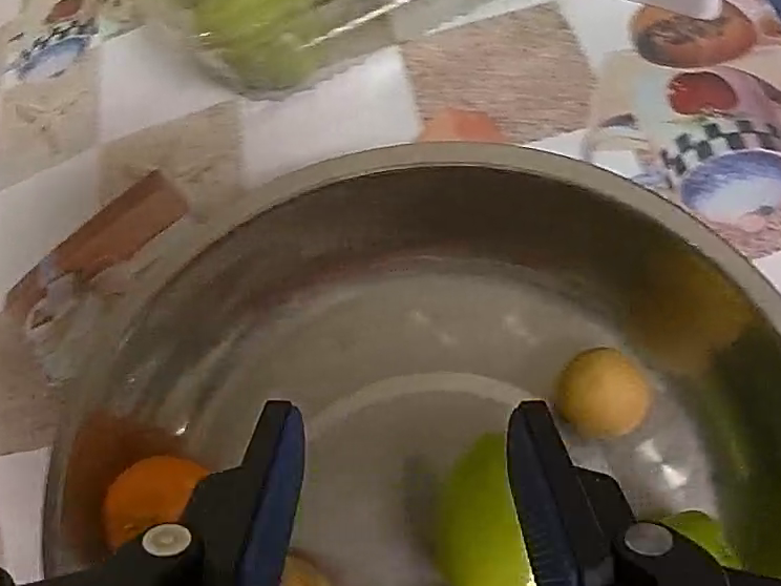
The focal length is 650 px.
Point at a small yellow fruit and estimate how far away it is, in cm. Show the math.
Position in the image: (604, 393)
Edges: (572, 425), (634, 363)
Span in pixels = √((634 − 572)² + (425 − 363)²) = 88 px
Physical span ≈ 2.4 cm
Distance = focal length × physical span ÷ span in pixels = 650 × 2.4 ÷ 88 = 17.7 cm
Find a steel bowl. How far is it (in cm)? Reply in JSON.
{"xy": [405, 293], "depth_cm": 20.0}
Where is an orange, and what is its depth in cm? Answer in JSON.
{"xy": [154, 487], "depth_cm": 16.6}
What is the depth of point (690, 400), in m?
0.169
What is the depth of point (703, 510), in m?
0.160
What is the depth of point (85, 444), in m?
0.177
